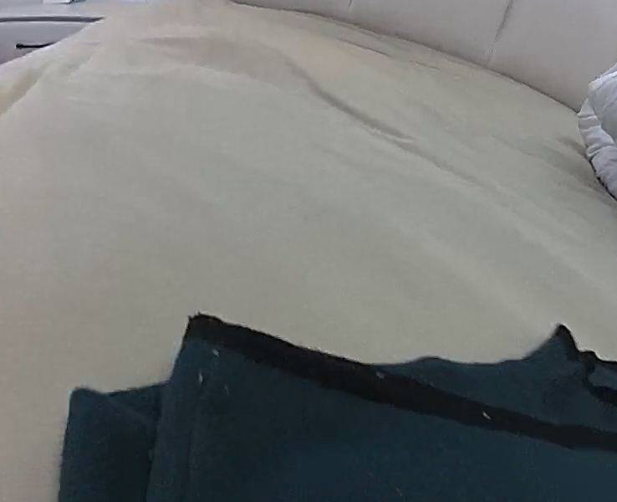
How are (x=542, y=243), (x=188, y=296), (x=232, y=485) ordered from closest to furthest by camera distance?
(x=232, y=485) → (x=188, y=296) → (x=542, y=243)

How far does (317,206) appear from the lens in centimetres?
30.7

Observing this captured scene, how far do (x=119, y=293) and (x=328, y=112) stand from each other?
350mm

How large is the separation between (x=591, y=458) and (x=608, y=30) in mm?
1600

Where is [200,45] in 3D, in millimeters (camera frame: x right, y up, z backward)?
(-139, 279, -632)

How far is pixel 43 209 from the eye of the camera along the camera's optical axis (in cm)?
23.5

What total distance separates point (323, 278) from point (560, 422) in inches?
5.00

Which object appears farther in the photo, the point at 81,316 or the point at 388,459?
the point at 81,316

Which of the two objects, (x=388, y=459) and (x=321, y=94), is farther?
(x=321, y=94)

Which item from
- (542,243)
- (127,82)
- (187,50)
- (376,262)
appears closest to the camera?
(376,262)

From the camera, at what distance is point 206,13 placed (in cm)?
102.4

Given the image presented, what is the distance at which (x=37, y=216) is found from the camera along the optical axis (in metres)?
0.230

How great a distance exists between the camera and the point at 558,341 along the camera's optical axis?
24.1 centimetres

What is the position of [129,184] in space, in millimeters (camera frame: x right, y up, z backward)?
(-98, 41, -274)

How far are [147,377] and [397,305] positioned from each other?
0.408 ft

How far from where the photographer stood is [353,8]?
52.92 inches

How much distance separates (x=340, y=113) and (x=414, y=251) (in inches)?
10.29

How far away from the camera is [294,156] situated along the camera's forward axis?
14.46 inches

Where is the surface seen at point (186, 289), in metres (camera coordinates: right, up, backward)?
(-0.050, -0.014, -0.208)

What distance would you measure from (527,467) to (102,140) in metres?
0.308

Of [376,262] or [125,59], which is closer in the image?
[376,262]

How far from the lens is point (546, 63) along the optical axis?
1.374 meters

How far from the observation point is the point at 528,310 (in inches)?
10.89
